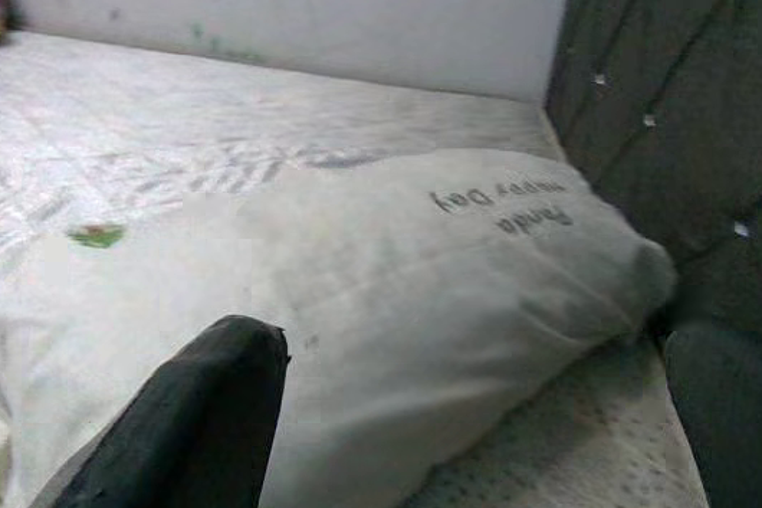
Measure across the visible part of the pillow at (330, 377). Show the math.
Actual size ≈ 27.1 cm
Edge pixels: (197, 204), (416, 488)
Size in pixels = √((416 − 197)² + (488 − 204)²) = 359 px
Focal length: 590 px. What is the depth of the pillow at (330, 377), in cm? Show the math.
Distance = focal length × actual size / size in pixels = 590 × 27.1 / 359 = 44.5 cm
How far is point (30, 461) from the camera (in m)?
0.335
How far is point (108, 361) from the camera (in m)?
0.334
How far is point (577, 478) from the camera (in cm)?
47.4
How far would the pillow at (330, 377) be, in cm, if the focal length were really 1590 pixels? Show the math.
Distance = focal length × actual size / size in pixels = 1590 × 27.1 / 359 = 120.0 cm
